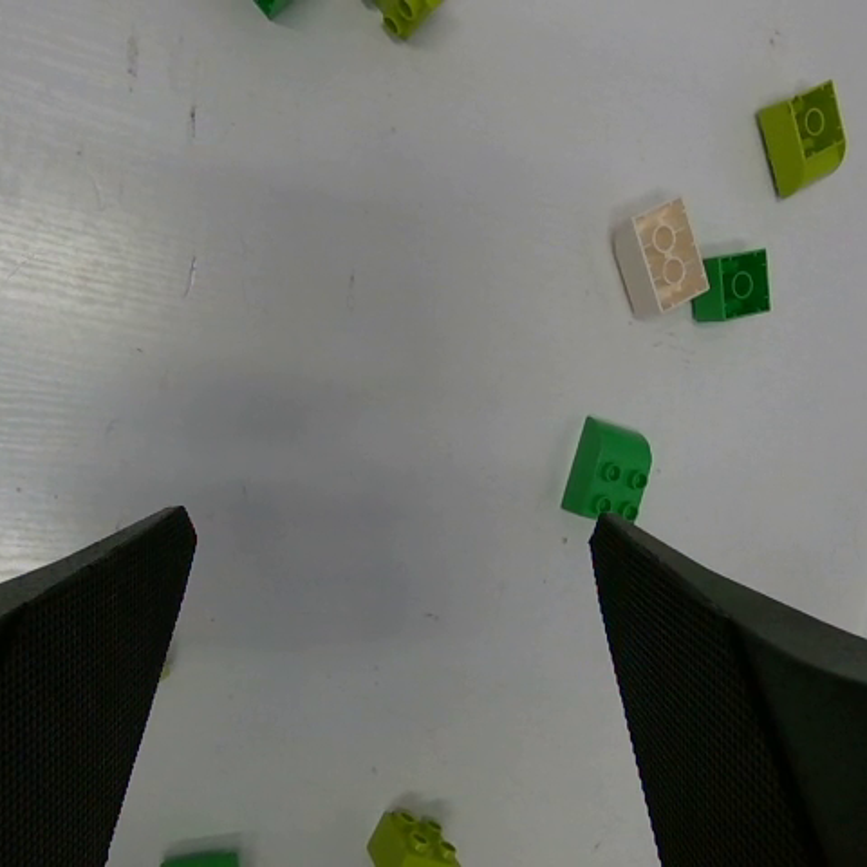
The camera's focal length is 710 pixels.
Question: The green brick at 609,466: how far in front of the fingers, along the direction the hand points? No need to be exact.
Answer: 5 in

Question: how far is the peach brick at 658,259 away from the gripper tips
No need to be exact.
Answer: 9 in

Question: You're trying to reach the green brick at 609,466. Move left or right?
Answer: right

Question: Would you say the yellow-green brick at 414,840 is less than 4 in from the gripper's fingertips?
Answer: no

